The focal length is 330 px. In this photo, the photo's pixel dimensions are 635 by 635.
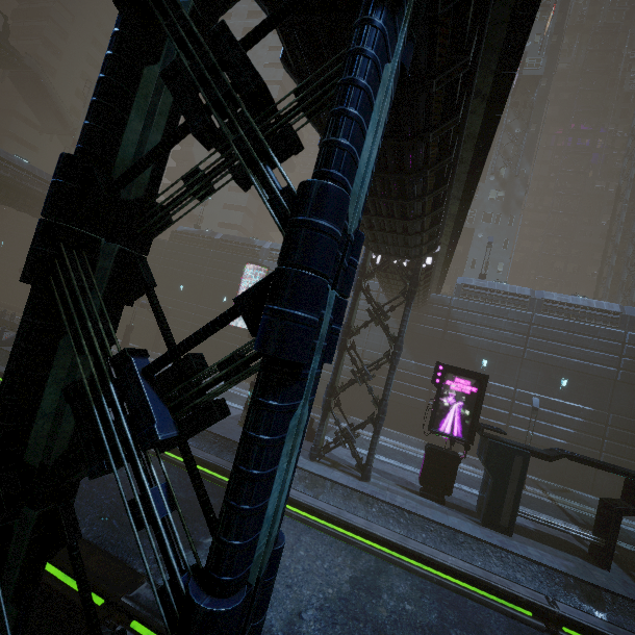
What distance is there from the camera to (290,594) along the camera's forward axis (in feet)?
28.7

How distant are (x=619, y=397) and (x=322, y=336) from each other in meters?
30.5

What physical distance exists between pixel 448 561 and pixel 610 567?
701 centimetres

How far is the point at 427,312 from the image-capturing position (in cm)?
2811

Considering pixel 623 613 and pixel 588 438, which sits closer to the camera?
pixel 623 613

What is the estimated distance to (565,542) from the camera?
14.1 meters

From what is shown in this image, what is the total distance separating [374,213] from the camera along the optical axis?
11108 millimetres

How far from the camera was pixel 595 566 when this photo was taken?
12629 mm

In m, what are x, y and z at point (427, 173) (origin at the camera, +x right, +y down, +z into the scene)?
(2.69, -3.54, 8.21)

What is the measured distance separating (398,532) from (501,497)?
4551mm

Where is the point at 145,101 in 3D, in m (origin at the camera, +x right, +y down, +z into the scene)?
(-1.88, -2.36, 3.65)

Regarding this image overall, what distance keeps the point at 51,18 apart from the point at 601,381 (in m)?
80.9

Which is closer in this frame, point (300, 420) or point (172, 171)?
point (300, 420)

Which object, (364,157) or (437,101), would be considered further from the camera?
(437,101)

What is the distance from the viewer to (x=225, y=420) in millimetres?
18465

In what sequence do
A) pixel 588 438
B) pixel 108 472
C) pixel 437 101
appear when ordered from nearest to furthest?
pixel 108 472
pixel 437 101
pixel 588 438

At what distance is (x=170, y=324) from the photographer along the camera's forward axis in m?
35.3

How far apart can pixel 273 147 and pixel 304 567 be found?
37.0ft

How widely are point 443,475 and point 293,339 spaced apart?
15.4 meters

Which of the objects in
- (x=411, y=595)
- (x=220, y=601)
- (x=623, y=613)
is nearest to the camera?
(x=220, y=601)

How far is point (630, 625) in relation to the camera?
34.8ft

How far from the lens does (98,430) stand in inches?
109

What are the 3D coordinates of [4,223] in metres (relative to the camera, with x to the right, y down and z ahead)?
(-42.26, -12.75, 44.98)
